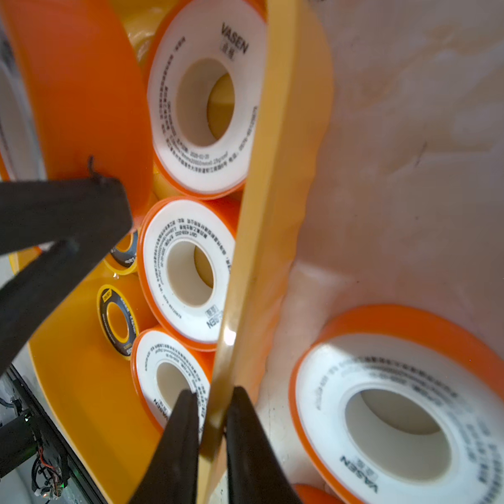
Image vertical correction to aim the gripper at the orange VASEN sealing tape located at (88, 87)	up
required lateral move for the orange VASEN sealing tape located at (88, 87)	left
tool tip to the orange VASEN sealing tape located at (88, 87) along axis (m)	0.013
